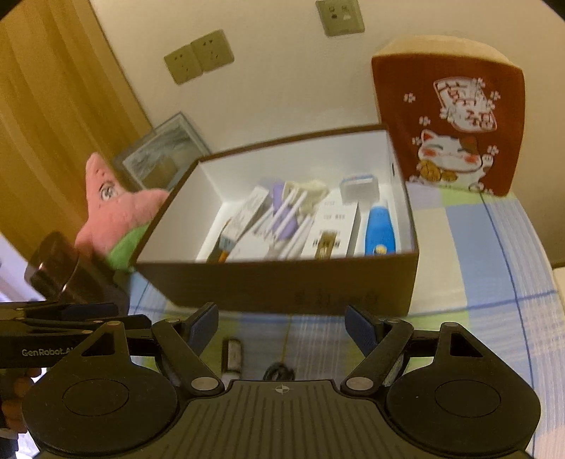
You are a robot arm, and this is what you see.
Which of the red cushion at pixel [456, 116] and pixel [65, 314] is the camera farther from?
red cushion at pixel [456, 116]

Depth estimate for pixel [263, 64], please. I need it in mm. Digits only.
490

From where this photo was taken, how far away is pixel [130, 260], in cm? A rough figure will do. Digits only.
31

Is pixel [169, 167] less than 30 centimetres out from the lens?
no

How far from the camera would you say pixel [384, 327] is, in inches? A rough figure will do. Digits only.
4

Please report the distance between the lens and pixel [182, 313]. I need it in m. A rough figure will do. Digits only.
0.38

